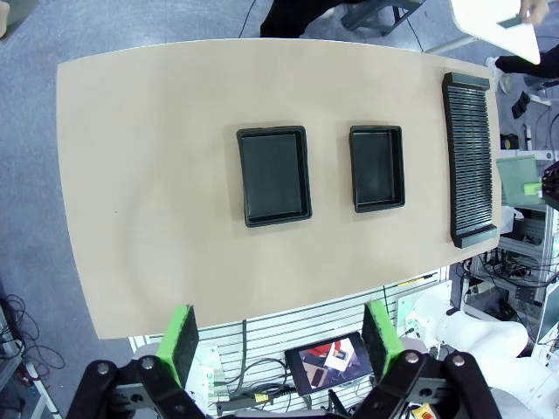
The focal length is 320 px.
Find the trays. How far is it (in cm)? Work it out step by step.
Position in the image: (275, 175)
Opposite edges: (270, 127), (279, 223)
Apparent size = √((279 - 270)² + (223 - 127)²) = 96 px
Physical size ≈ 19.0 cm
Depth = focal length × physical size / apparent size = 320 × 19.0 / 96 = 63.3 cm
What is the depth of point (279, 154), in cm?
63.5
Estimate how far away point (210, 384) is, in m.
0.761
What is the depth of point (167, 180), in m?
0.582
